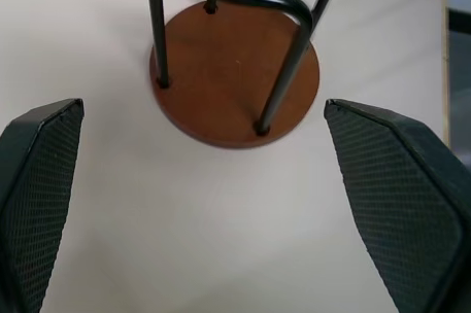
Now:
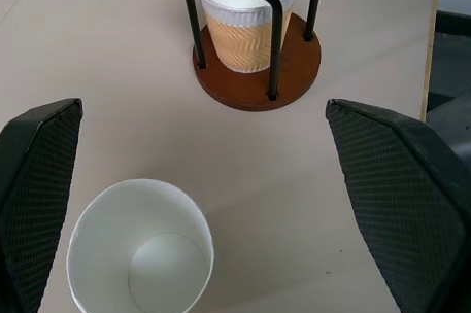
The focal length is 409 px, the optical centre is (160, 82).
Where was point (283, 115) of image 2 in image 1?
[275, 154]
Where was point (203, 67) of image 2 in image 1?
[165, 86]
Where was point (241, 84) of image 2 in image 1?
[219, 113]
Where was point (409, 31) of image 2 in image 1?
[419, 38]
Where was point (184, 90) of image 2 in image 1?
[139, 117]
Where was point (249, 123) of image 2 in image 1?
[231, 165]
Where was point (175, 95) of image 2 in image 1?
[127, 125]
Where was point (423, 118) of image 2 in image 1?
hidden
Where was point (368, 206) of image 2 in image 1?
on the gripper
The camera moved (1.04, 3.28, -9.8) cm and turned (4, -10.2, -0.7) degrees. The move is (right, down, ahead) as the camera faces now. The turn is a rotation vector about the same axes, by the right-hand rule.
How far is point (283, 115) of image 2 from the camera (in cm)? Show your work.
Match in image 1: (275, 154)
Lens distortion: small
With the camera's turn undone = (275, 154) rotated by (-4, 10.2, 0.7) degrees = (360, 192)
Shift in x = 360 - 283 = 77 px
Pixels from centre = 360 - 160 = 200 px
Depth = (focal length * move right - pixels from centre * move ahead) / shift = (409 * 1.04 - 200 * (-9.8)) / 77 = (425.36 - (-1960)) / 77 = 2385.36 / 77 = 31.0 cm
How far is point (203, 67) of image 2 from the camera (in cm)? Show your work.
Match in image 1: (165, 86)
Lens distortion: small
With the camera's turn undone = (165, 86) rotated by (-4, 10.2, 0.7) degrees = (239, 116)
Shift in y = 116 - 67 = 49 px
Pixels from centre = 116 - 82 = 34 px
Depth = (focal length * move down - pixels from centre * move ahead) / shift = (409 * 3.28 - 34 * (-9.8)) / 49 = (1341.52 - (-333.2)) / 49 = 1674.72 / 49 = 34.2 cm
